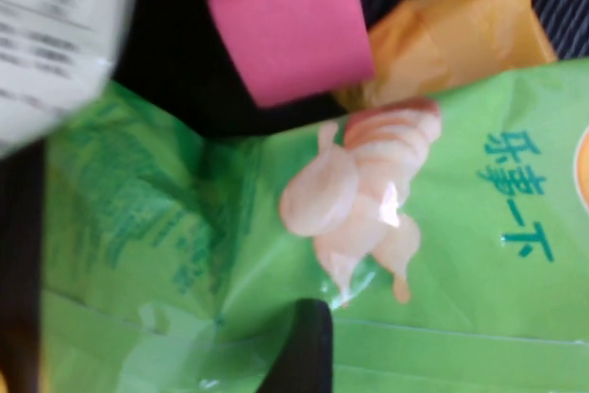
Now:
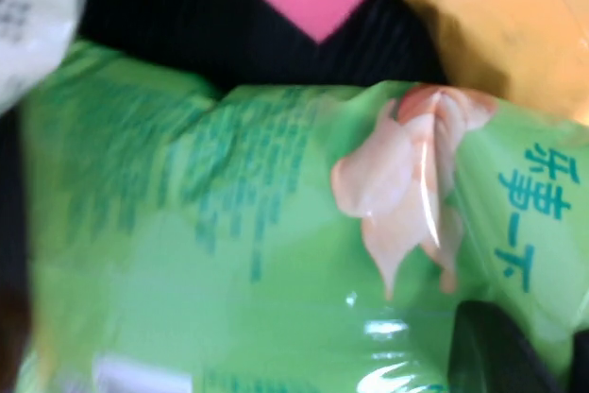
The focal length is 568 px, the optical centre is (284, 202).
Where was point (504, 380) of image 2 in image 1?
on the gripper
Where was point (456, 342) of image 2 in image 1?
on the gripper
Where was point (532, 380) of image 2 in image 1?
on the gripper
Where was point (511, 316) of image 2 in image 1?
on the gripper
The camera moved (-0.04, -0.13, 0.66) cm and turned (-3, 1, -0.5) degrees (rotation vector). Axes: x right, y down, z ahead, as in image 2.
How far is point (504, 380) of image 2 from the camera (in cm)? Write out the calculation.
Match in image 1: it moves with the camera, so can't triangulate
Depth by eye ~ 8.3 cm
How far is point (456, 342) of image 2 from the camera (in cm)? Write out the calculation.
Match in image 1: it moves with the camera, so can't triangulate
Depth by eye ~ 11.1 cm
